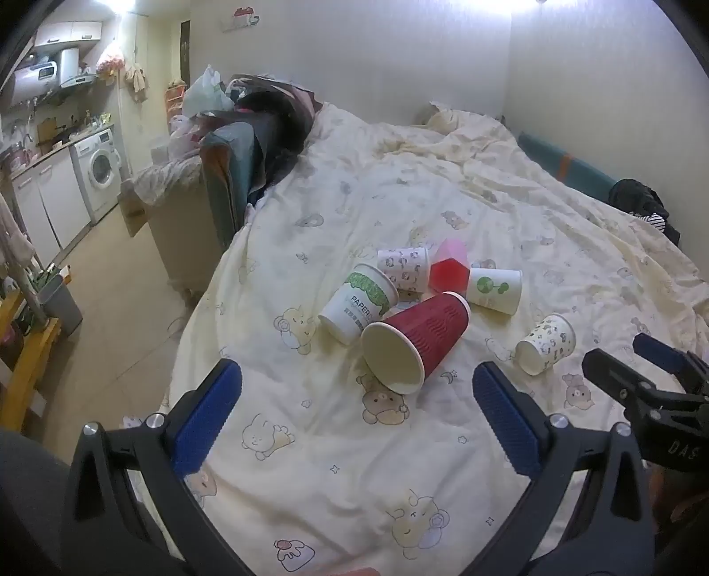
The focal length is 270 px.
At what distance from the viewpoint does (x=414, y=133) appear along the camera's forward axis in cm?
120.2

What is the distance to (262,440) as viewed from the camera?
0.207 meters

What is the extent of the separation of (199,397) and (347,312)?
23.4 cm

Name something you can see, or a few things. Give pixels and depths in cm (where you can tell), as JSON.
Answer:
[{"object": "cream bear-print duvet", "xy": [355, 465], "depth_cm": 20.7}, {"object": "washing machine", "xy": [100, 171]}, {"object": "green logo", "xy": [495, 290], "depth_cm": 35.7}, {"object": "pink plastic cup", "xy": [450, 268], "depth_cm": 39.2}, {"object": "cartoon-print cup", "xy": [404, 266], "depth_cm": 37.5}, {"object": "dark red ribbed paper cup", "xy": [419, 344], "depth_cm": 25.3}]

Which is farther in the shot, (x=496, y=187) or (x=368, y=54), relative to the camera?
(x=368, y=54)

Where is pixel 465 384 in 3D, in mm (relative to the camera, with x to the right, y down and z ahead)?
(130, 119, 292)

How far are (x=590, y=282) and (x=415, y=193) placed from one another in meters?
0.498

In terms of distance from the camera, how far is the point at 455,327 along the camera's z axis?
0.300 meters

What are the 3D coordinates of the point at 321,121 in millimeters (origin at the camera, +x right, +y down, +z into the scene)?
(-157, -733, 1062)

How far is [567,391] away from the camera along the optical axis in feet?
0.912

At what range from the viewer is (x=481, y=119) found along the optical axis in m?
1.180

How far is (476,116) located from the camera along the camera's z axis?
120.1 cm

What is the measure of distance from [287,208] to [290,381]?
1.144ft

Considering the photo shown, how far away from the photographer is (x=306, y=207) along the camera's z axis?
519mm

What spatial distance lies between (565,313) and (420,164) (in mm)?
763

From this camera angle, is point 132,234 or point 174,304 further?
point 174,304

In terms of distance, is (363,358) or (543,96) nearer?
(363,358)

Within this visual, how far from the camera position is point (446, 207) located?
2.085 ft
